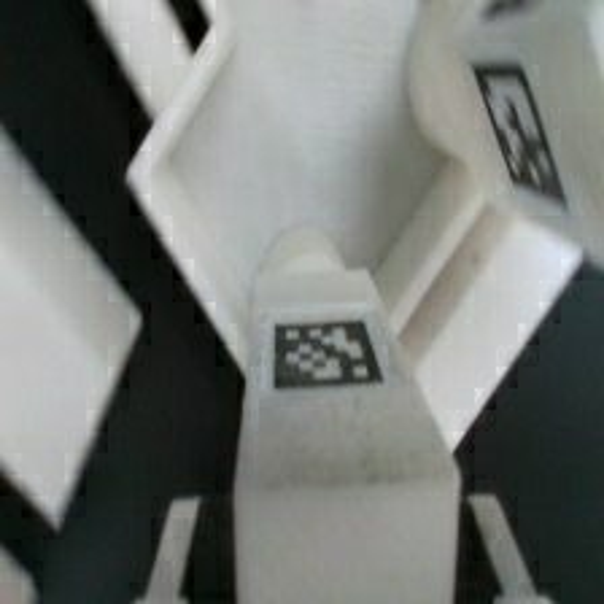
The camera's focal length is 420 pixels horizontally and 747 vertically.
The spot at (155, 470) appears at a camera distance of 15.5 cm.
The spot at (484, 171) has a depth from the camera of 11.8 cm.
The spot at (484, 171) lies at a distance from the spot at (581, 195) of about 4.0 cm.
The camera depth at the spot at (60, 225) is 13.9 cm.
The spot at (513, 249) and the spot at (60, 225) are 14.2 cm apart.
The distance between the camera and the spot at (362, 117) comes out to 14.5 cm.
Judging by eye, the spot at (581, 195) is 7.9 cm from the camera.
